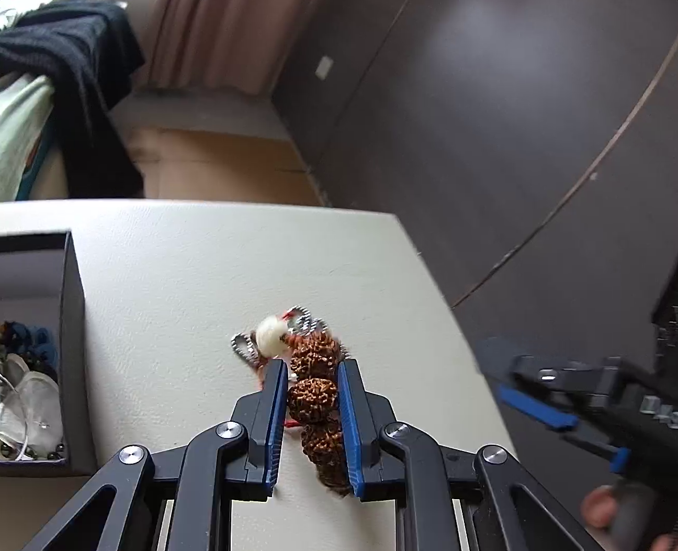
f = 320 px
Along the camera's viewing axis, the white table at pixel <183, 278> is 202 millimetres out.
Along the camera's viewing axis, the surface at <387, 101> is 833 millimetres out.
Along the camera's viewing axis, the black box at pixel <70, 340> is 109 millimetres out.
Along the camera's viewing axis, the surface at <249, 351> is 193 millimetres out.
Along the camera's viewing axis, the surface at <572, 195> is 464 millimetres out.
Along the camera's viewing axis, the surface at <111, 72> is 633 millimetres out.
